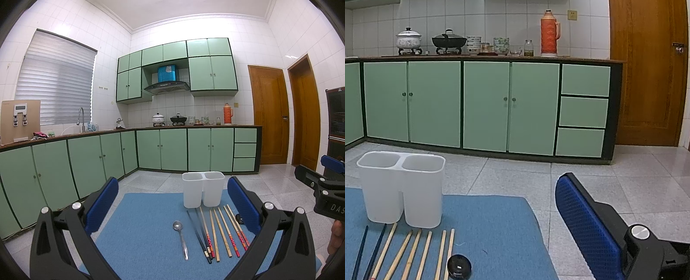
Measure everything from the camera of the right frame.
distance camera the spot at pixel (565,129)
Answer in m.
2.031 metres.
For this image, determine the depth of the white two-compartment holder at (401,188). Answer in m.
0.429 metres.
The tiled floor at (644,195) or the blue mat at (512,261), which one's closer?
The blue mat.
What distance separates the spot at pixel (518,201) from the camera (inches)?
23.4 inches.
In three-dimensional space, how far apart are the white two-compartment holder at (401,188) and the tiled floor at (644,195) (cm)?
161.3 centimetres.
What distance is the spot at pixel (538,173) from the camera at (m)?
1.933 metres.
